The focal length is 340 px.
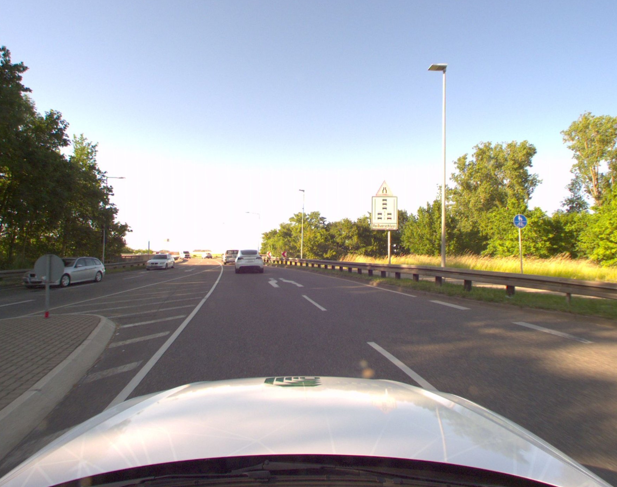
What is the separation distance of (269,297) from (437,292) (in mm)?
5062

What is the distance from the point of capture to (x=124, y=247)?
1459 inches

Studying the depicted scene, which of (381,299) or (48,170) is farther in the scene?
(48,170)

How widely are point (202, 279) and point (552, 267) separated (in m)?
17.1

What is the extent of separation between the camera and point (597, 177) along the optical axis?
61.4m

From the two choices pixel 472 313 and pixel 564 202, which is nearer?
pixel 472 313

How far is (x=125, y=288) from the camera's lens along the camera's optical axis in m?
14.0

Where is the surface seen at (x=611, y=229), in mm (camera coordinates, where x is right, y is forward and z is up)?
(34382, 41122, 1491)

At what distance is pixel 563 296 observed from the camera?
9.54 m

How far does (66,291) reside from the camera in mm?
13304

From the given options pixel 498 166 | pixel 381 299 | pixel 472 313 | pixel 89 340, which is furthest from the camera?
pixel 498 166

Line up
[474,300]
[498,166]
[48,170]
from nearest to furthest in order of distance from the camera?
1. [474,300]
2. [48,170]
3. [498,166]

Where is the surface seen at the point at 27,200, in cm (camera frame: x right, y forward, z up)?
(-1525, 1748, 229)

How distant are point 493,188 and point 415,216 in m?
14.0

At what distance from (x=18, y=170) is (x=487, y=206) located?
70.2 metres

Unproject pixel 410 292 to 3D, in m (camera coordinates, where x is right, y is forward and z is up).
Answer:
(3.28, 11.31, -1.61)

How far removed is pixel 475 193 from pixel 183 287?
6954 cm

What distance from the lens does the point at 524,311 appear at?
7.74m

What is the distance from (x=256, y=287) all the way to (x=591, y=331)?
1066 centimetres

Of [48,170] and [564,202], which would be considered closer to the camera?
[48,170]

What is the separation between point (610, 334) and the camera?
5.91 metres

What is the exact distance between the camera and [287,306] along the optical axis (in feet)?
29.8

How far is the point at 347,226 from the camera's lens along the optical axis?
5877 centimetres
